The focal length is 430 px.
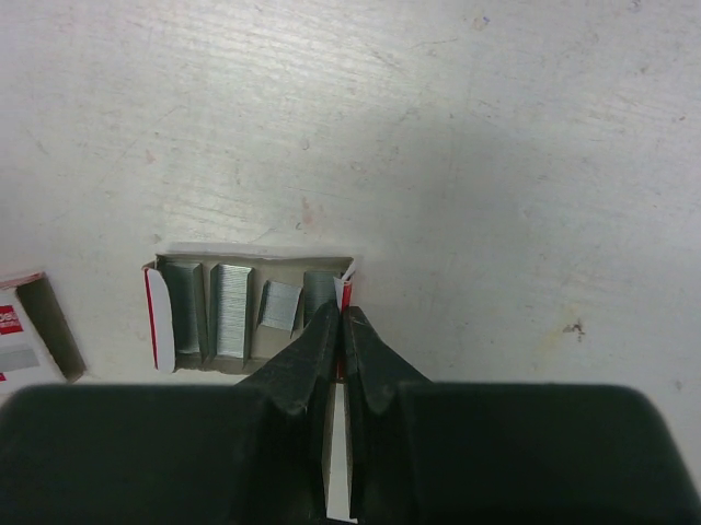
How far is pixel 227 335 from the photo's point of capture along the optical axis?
15.0cm

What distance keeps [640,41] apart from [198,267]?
0.150 m

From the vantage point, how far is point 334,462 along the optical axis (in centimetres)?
17.0

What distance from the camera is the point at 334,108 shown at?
0.131 meters

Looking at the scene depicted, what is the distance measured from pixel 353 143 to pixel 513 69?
0.052 m

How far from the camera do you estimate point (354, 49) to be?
0.126 m

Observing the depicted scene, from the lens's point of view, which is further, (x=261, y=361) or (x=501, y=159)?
(x=261, y=361)

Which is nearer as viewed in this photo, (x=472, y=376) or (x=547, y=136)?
(x=547, y=136)

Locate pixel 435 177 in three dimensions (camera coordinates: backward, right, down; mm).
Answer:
(-136, 27, -26)

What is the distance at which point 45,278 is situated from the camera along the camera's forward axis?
15.1 cm

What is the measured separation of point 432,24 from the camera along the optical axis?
0.405ft

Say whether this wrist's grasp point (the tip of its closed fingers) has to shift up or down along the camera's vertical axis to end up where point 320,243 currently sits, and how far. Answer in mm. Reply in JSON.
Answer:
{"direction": "up", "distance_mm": 25}

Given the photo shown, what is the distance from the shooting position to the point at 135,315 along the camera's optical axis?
154mm

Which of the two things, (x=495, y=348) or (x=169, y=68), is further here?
(x=495, y=348)

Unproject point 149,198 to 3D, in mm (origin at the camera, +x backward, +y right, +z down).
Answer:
(-141, -65, -21)

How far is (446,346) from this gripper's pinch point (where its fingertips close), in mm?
40

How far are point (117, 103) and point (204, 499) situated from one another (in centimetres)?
13.7

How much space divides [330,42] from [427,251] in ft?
0.232

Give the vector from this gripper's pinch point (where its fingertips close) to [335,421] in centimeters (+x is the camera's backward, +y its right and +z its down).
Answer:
(-1.6, -0.2, 4.3)

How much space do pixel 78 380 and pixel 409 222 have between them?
0.448ft

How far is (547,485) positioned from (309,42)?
12.8 centimetres

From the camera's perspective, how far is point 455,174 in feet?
0.445

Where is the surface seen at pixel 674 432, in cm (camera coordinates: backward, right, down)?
(-16.1, 12.3, 6.5)

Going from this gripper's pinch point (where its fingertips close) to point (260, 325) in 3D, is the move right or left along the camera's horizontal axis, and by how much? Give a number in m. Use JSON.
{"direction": "left", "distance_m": 0.028}

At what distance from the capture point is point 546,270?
0.472 ft
